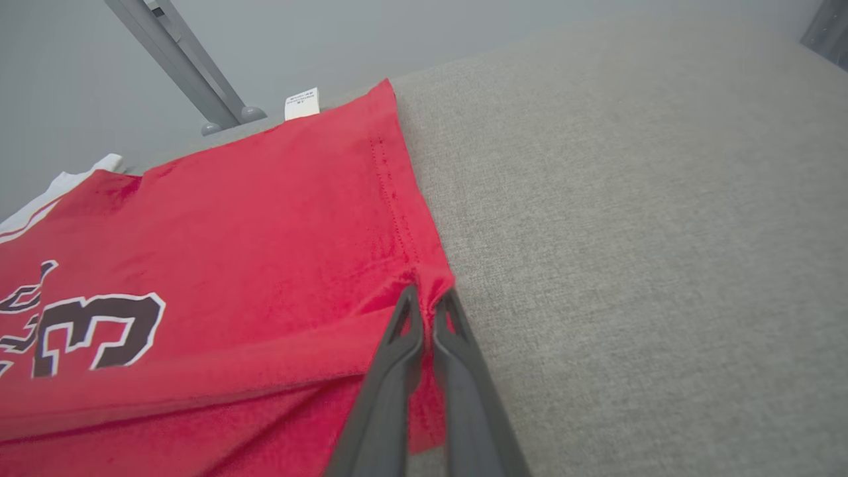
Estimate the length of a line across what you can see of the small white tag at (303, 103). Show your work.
Actual size: about 2.5 cm
Opposite edges: (285, 107), (318, 100)
Size in the image = sqrt((318 - 285)^2 + (107 - 100)^2) = 34 px
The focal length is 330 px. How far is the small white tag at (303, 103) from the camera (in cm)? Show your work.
Distance from the camera = focal length * actual size / size in the image = 330 * 2.5 / 34 = 24.3 cm
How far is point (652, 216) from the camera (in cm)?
13.1
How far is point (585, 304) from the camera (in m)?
0.118
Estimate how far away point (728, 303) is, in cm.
10.9
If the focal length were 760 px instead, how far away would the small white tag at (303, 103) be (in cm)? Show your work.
Distance from the camera = focal length * actual size / size in the image = 760 * 2.5 / 34 = 55.9 cm
